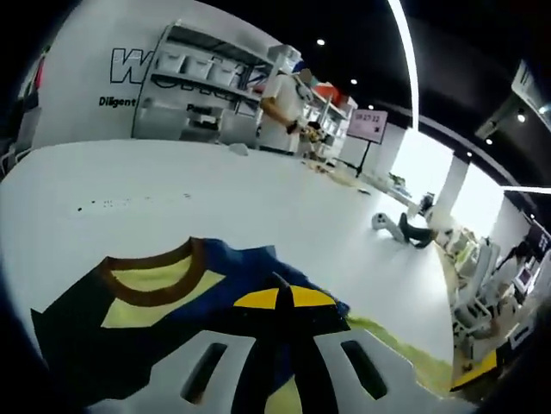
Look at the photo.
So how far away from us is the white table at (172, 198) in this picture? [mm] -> 309 millimetres
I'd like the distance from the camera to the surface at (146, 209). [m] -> 0.250 metres
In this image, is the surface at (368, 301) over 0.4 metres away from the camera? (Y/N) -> N
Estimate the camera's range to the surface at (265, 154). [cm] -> 108.6 centimetres
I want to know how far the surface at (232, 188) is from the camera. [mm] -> 447 millimetres
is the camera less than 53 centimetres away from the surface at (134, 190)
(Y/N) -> Y
